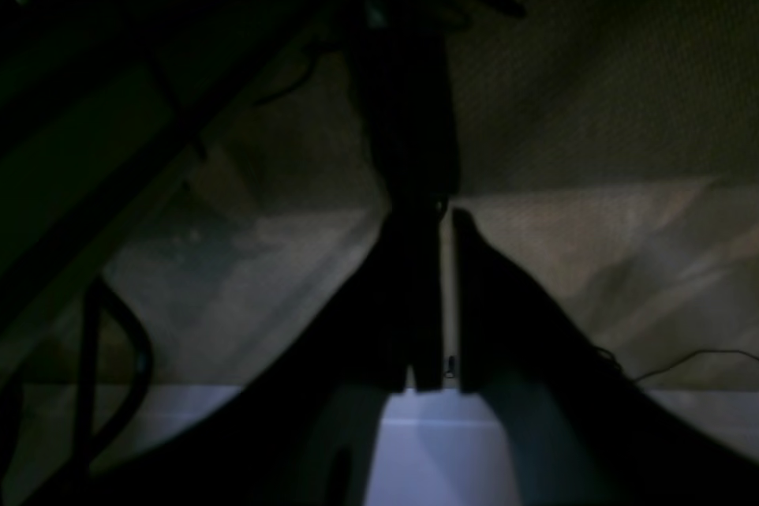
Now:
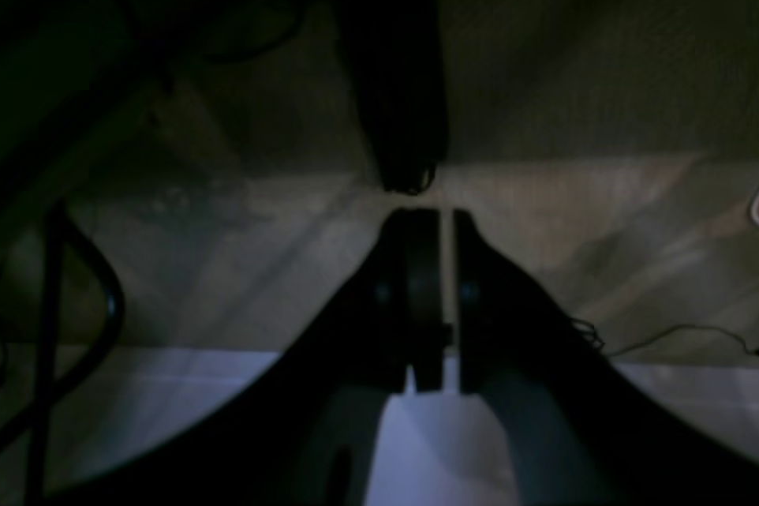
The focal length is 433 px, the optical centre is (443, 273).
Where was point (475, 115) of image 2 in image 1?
[486, 149]
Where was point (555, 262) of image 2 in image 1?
[570, 290]
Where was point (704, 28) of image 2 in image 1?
[710, 58]
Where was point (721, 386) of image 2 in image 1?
[747, 410]
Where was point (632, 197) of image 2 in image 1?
[645, 223]
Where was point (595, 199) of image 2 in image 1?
[608, 226]
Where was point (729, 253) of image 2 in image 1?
[747, 275]
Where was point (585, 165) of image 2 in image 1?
[596, 193]
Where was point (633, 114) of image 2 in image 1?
[643, 142]
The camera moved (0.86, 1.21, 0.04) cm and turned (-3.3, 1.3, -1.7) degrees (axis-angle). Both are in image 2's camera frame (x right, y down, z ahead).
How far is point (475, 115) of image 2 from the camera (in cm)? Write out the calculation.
Match in image 1: (486, 149)
Lens distortion: small
Without the rotation = (486, 149) rotated by (3.3, -1.3, 1.7) degrees = (481, 123)
Shift in y = 123 - 115 = 8 px, too small to triangulate
Depth ≈ 65.9 cm
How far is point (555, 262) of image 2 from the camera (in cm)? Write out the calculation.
Match in image 1: (570, 290)
Lens distortion: small
Without the rotation = (570, 290) rotated by (3.3, -1.3, 1.7) degrees = (559, 269)
Shift in y = 269 - 262 = 7 px, too small to triangulate
Depth ≈ 88.8 cm
